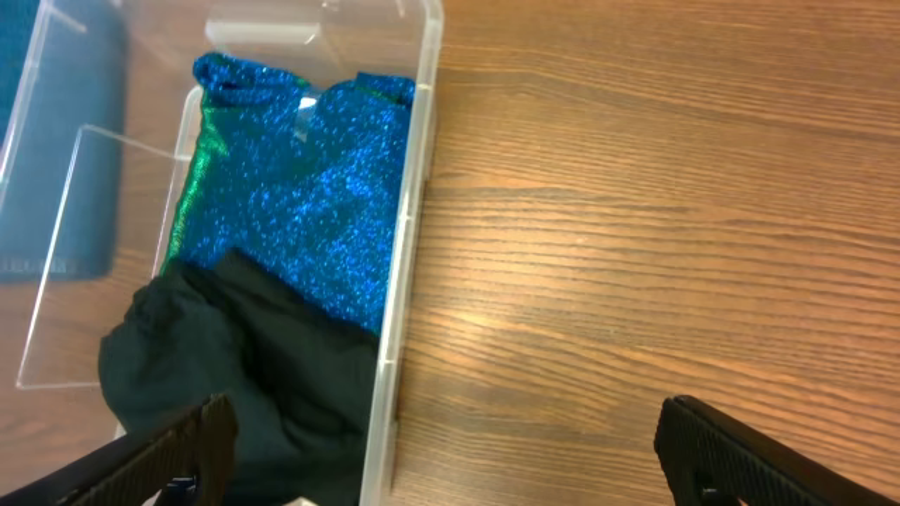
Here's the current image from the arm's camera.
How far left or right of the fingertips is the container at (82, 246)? 32.1 cm left
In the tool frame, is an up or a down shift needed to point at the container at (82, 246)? down
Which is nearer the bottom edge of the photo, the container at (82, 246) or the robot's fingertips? the robot's fingertips
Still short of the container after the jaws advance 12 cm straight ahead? yes
